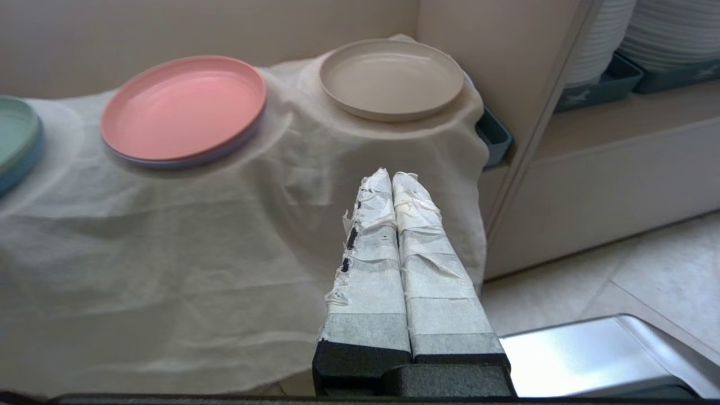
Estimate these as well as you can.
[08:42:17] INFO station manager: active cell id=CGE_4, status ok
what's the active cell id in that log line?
CGE_4
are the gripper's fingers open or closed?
closed together
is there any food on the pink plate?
no, the pink plate is empty.
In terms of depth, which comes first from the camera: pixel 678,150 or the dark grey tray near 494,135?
dark grey tray near 494,135
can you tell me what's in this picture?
a gripper with taped fingers points toward some pastel plates set on a cloth-covered surface, with stacks of white dishes on a shelf to the right.
